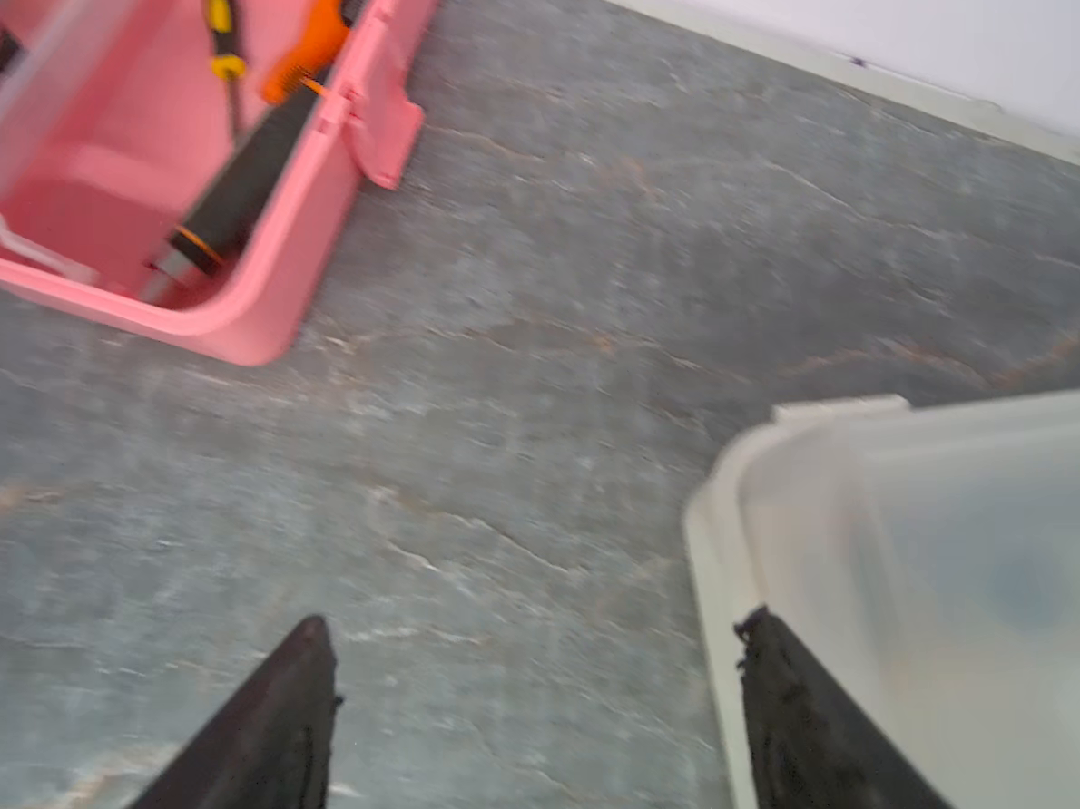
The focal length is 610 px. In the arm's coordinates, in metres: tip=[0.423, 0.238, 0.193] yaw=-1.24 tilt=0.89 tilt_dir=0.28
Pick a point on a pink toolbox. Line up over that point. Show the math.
Pink toolbox: pixel (109, 160)
Where the gripper would land: (504, 630)
Gap right in the picture ≈ -0.215 m
Gap up in the picture ≈ 0.206 m
Picture right, in the arm's axes = (cos(yaw), sin(yaw)) = (cos(-1.24), sin(-1.24)) = (0.325, -0.946)
Picture up, in the arm's axes = (-sin(yaw), cos(yaw)) = (0.946, 0.325)
Move = gap right × picture right + gap up × picture up = -0.215 × (0.325, -0.946) + 0.206 × (0.946, 0.325) = (0.125, 0.270) m
Goal = tip + move = (0.423, 0.238) + (0.125, 0.270) = (0.548, 0.508) m
Length of the move = √(0.125² + 0.270²) = 0.298 m
Lined up before moving (within 0.02 m)? 0.298 ≥ 0.02, so no
